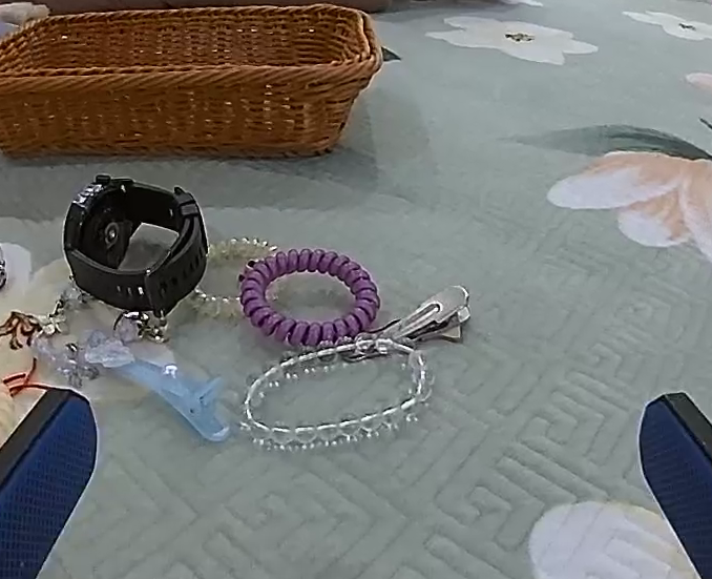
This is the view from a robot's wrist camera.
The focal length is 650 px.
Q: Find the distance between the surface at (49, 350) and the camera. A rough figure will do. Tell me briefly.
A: Somewhere near 24 cm.
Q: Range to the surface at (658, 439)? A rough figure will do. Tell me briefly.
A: 10 cm, roughly.
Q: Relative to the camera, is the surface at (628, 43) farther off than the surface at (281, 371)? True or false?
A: True
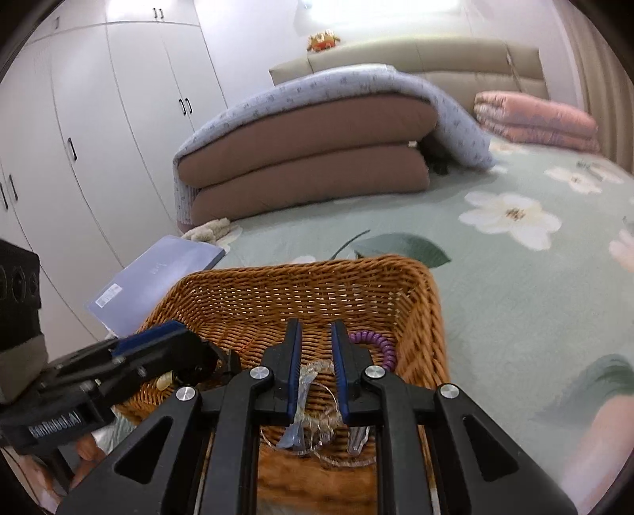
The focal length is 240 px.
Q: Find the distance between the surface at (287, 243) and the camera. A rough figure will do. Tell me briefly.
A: Somewhere near 41 cm.
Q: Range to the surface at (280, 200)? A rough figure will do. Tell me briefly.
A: 51 cm, roughly.
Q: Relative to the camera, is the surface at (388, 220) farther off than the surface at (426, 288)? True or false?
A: True
